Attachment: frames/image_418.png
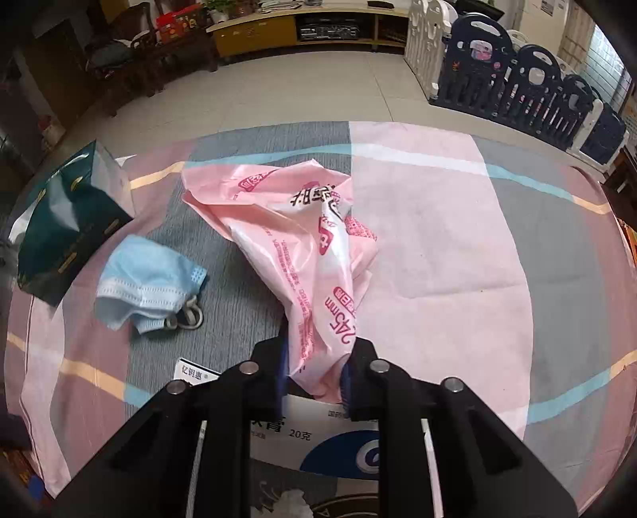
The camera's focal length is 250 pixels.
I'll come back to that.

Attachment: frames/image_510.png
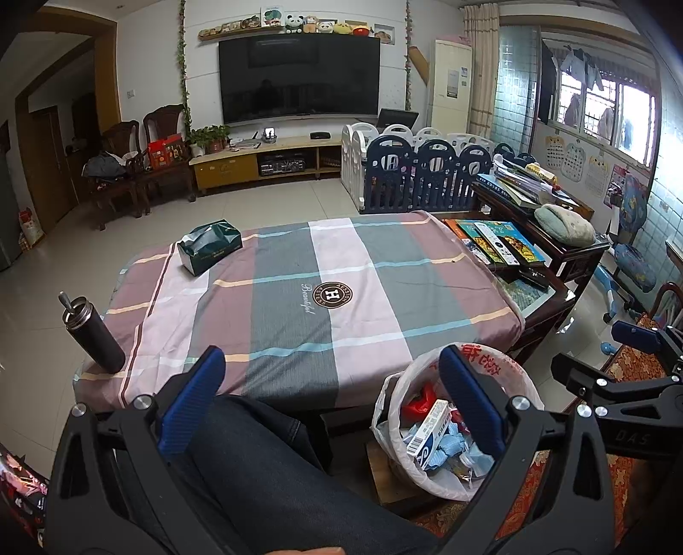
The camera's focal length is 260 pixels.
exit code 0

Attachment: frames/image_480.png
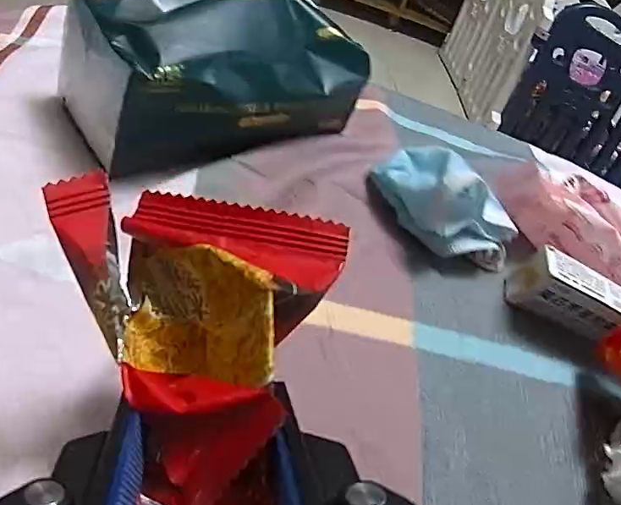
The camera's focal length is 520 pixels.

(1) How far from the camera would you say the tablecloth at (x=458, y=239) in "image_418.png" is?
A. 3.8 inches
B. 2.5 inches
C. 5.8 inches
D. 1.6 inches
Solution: C
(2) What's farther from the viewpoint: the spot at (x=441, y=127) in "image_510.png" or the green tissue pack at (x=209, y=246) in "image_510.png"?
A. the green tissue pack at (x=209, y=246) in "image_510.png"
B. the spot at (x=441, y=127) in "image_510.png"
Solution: B
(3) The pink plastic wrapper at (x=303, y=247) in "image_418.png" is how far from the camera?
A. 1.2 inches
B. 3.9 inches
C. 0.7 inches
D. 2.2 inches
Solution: B
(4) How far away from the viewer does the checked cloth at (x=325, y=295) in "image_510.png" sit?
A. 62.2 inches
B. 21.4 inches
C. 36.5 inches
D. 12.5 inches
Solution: B
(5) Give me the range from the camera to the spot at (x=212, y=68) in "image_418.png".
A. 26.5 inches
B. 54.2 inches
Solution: B
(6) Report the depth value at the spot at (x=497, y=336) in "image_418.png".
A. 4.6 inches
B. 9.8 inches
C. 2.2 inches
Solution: A
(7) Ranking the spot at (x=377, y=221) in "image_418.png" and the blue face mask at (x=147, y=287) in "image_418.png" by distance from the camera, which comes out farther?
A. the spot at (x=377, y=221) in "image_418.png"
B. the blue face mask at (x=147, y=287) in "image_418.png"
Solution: A
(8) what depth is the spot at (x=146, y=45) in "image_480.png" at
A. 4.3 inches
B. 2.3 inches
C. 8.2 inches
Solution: C
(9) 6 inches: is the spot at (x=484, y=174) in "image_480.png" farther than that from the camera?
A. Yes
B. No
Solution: A
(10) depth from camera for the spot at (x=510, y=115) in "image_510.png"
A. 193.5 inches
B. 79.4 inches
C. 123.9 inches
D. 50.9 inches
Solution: B
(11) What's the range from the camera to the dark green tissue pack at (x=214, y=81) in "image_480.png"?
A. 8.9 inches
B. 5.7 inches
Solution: A
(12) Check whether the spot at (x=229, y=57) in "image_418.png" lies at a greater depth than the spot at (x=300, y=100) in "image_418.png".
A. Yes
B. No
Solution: A
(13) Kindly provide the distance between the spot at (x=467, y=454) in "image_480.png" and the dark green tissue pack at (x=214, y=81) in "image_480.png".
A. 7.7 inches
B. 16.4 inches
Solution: A
